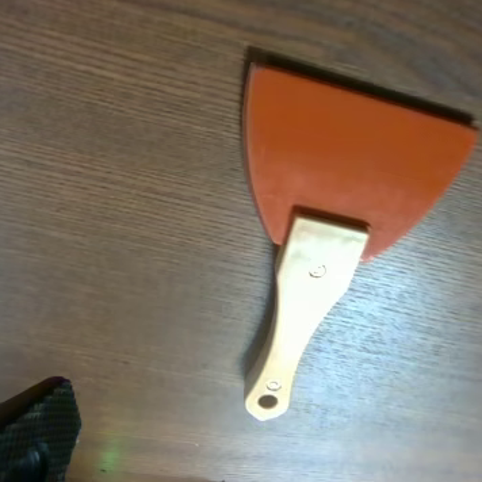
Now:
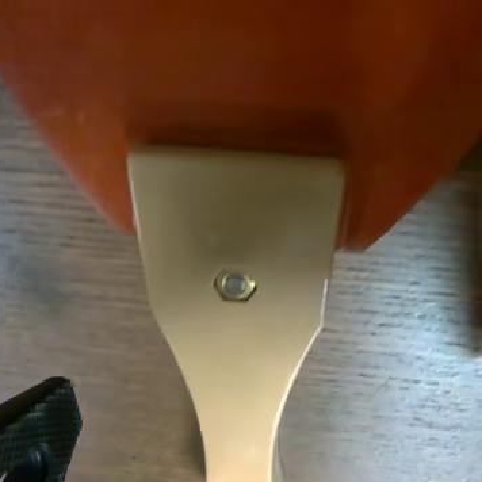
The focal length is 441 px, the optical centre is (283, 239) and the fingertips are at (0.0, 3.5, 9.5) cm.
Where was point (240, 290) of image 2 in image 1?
[318, 272]
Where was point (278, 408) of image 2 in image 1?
[311, 332]
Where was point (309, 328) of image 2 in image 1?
[338, 292]
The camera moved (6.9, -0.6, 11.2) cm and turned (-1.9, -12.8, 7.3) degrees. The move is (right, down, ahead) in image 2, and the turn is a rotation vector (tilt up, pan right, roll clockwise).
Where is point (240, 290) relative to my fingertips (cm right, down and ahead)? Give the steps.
Match in image 1: (318, 272)
Lens distortion: small
Without the rotation = (318, 272) rotated by (1.9, 12.8, -7.3) degrees = (423, 247)
Parallax in x = 423 - 240 = 183 px
Pixels from centre = 423 - 283 = 140 px
Depth = (focal length × move right - pixels from centre × move ahead) / parallax = (441 × 6.9 - 140 × 11.2) / 183 = (3042.9 - 1568) / 183 = 1474.9 / 183 = 8.1 cm
Right of the camera = (x - centre x) × depth / focal length = (240 - 283) × 8.1 / 441 = -0.8 cm
Down from the camera = (y - centre y) × depth / focal length = (290 - 239) × 8.1 / 441 = 0.9 cm
From the fingertips = (right, down, depth) - fingertips = (-0.8, 0.9, 8.1) - (0.0, 3.5, 9.5) = (-0.8, -2.6, -1.4) cm
Between the fingers? no
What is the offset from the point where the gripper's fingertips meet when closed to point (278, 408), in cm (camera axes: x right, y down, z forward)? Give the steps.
Match in image 1: (311, 332)
Lens distortion: small
Without the rotation = (311, 332) rotated by (1.9, 12.8, -7.3) degrees = (424, 310)
Parallax in x = 424 - 278 = 146 px
Pixels from centre = 424 - 283 = 141 px
Depth = (focal length × move right - pixels from centre × move ahead) / parallax = (441 × 6.9 - 141 × 11.2) / 146 = (3042.9 - 1579.2) / 146 = 1463.7 / 146 = 10.0 cm
Right of the camera = (x - centre x) × depth / focal length = (278 - 283) × 10.0 / 441 = -0.1 cm
Down from the camera = (y - centre y) × depth / focal length = (408 - 239) × 10.0 / 441 = 3.8 cm
From the fingertips = (right, down, depth) - fingertips = (-0.1, 3.8, 10.0) - (0.0, 3.5, 9.5) = (-0.1, 0.3, 0.5) cm
Between the fingers? yes
